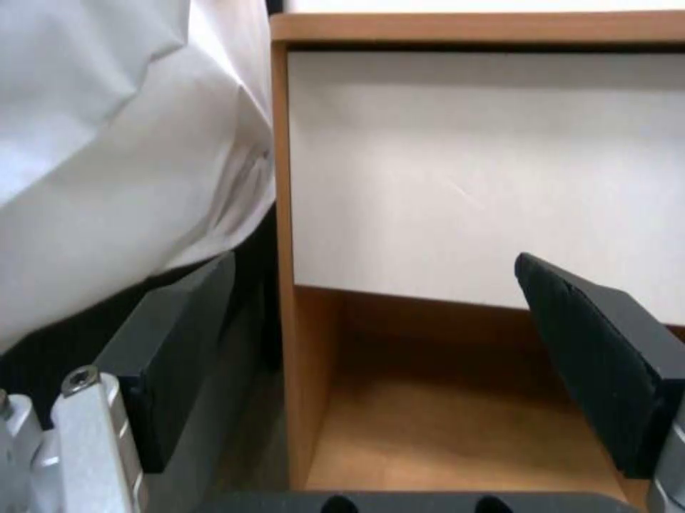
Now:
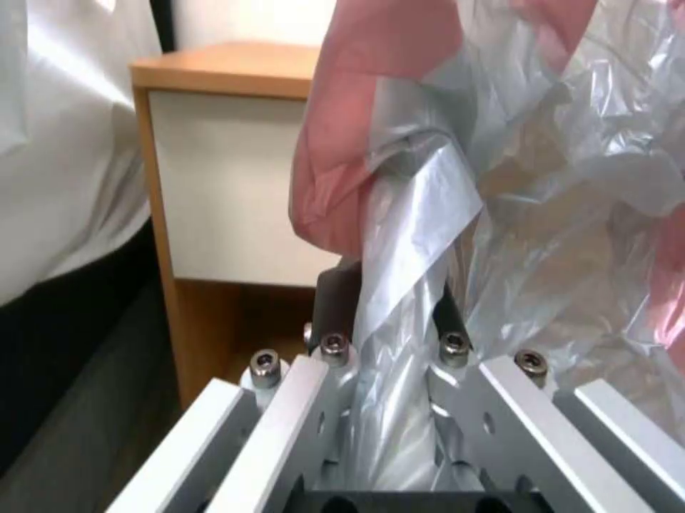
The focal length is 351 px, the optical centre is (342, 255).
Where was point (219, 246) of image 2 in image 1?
[353, 245]
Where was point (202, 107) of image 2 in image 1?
[351, 64]
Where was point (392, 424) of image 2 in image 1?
out of view
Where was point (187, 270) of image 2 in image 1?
[311, 277]
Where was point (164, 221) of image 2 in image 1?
[290, 213]
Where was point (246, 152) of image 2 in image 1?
[400, 120]
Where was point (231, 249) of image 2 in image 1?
[368, 249]
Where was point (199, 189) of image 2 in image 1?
[336, 173]
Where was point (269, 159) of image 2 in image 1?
[428, 129]
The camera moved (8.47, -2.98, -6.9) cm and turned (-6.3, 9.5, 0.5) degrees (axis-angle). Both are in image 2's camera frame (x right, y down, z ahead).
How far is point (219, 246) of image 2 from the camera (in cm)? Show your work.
Match in image 1: (353, 245)
Lens distortion: small
With the camera's turn undone = (353, 245) rotated by (6.3, -9.5, -0.5) degrees = (294, 206)
Parallax in x = 294 − 219 = 75 px
Pixels from centre = 294 − 342 = -48 px
Depth = (focal length × move right − pixels from centre × move ahead) / parallax = (351 × 8.47 − (-48) × (-6.9)) / 75 = (2972.97 − 331.2) / 75 = 2641.77 / 75 = 35.2 cm
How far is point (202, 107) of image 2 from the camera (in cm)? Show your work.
Match in image 1: (351, 64)
Lens distortion: small, but non-square pixels can throw off triangulation
Depth ≈ 29.3 cm
